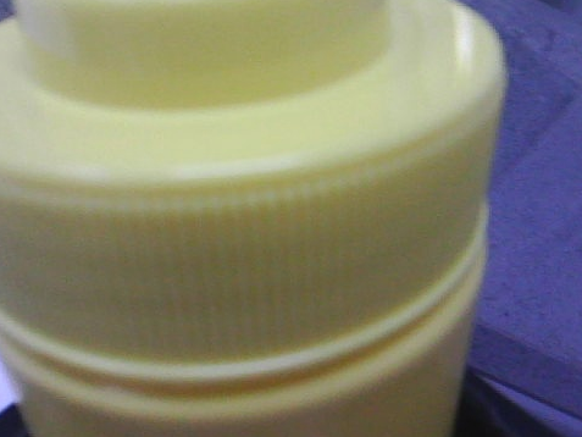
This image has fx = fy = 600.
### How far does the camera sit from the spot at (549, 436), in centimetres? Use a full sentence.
Looking through the camera, the spot at (549, 436) is about 7.4 centimetres away.

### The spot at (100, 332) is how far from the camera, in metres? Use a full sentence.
From where the picture was taken, the spot at (100, 332) is about 0.059 metres away.

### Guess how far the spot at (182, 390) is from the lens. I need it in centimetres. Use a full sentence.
The distance between the lens and the spot at (182, 390) is 5.9 centimetres.

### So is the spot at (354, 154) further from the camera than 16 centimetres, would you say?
Nope.

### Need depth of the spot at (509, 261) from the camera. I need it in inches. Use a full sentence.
Looking through the camera, the spot at (509, 261) is about 17.3 inches away.

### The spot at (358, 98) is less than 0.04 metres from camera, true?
Nope.

